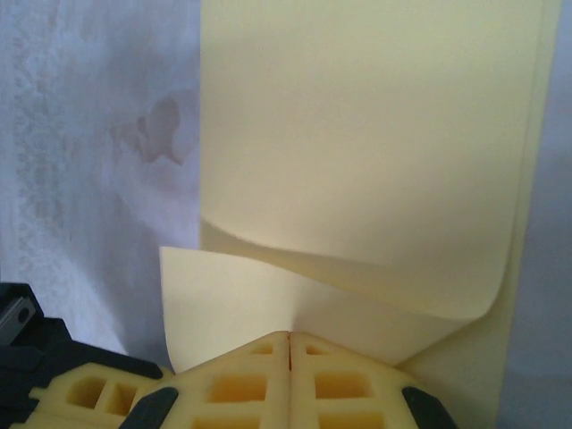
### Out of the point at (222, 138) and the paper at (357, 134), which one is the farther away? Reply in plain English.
The point at (222, 138), by depth.

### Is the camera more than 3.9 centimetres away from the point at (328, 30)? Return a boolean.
true

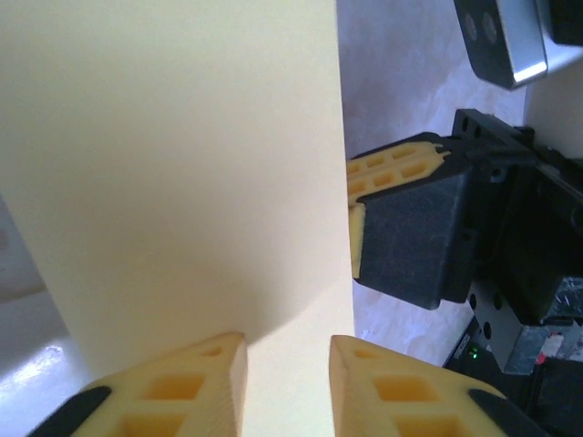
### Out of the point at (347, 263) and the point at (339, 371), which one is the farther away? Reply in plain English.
The point at (347, 263), by depth.

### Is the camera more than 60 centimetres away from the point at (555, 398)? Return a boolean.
false

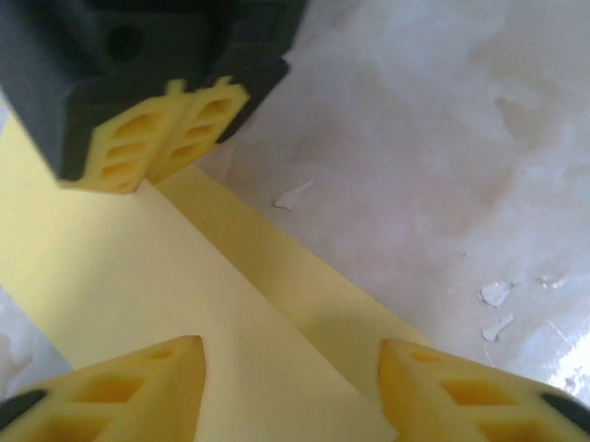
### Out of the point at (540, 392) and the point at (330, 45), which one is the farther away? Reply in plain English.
The point at (330, 45), by depth.

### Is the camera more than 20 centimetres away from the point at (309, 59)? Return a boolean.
false

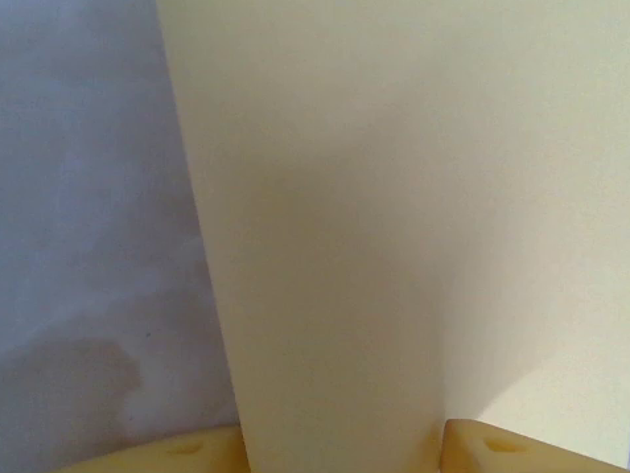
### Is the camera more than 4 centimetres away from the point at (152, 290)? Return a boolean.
true

